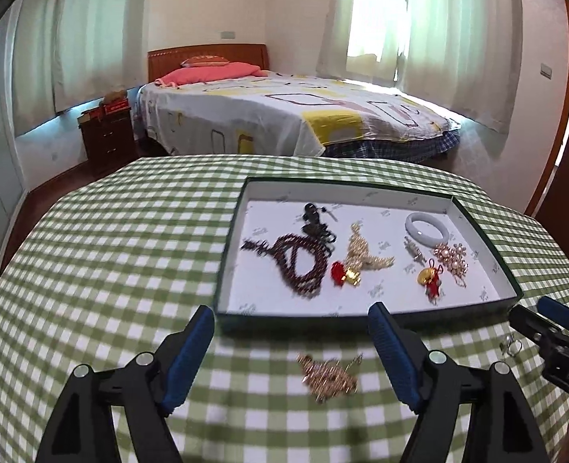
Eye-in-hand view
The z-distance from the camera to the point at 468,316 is 18.5 cm.
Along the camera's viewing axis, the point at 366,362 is 17.1 cm out.
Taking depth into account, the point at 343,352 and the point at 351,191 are 22.8 cm apart.
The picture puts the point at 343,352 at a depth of 17.9 cm.
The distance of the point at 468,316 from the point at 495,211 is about 36.1 cm.
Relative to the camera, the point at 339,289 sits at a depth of 22.9 cm.
